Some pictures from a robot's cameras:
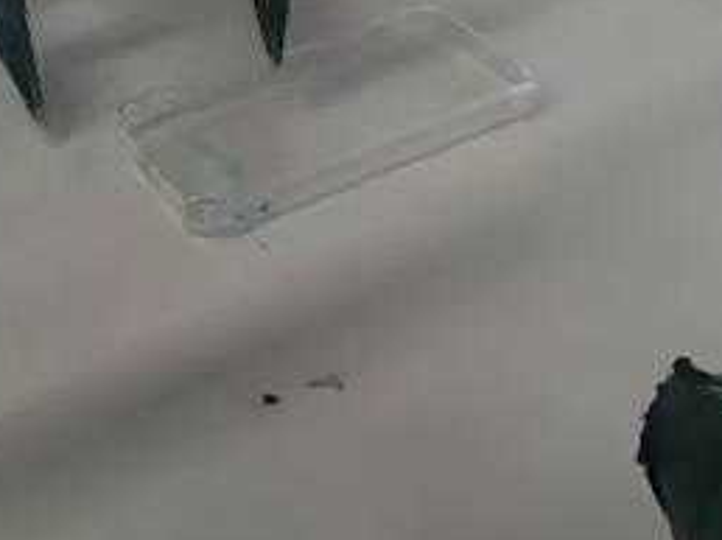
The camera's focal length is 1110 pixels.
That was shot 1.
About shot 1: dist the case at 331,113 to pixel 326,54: 0.03 m
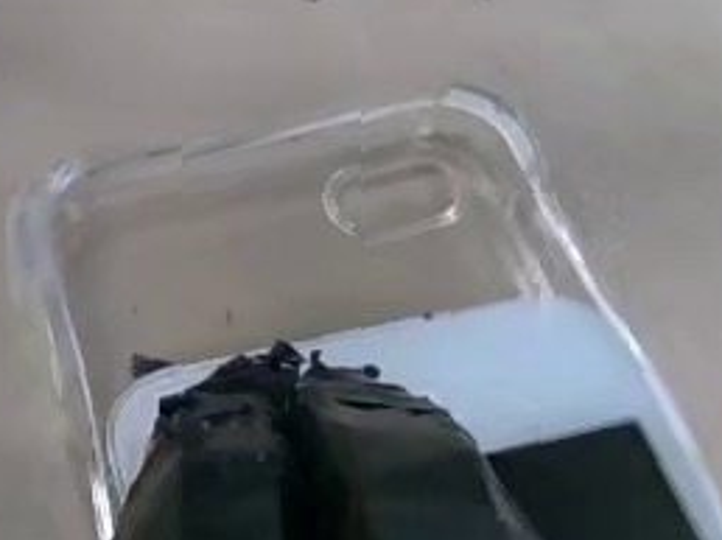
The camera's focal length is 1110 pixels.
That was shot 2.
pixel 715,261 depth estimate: 0.12 m
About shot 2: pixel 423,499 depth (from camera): 0.07 m
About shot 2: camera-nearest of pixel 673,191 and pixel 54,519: pixel 54,519
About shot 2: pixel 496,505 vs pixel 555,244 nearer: pixel 496,505
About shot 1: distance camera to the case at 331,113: 0.33 m
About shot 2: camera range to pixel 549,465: 0.11 m
